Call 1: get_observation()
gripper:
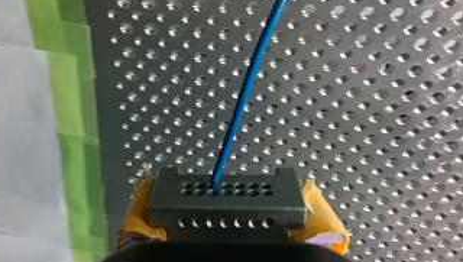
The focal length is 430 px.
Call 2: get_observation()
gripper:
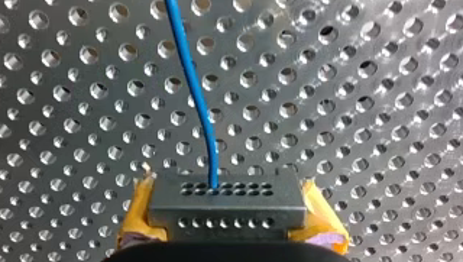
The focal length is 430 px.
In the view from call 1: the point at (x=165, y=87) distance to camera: 0.365 m.
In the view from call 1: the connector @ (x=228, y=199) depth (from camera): 0.124 m.
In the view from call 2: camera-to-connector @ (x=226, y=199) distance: 0.125 m.
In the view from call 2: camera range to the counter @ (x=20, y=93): 0.234 m.
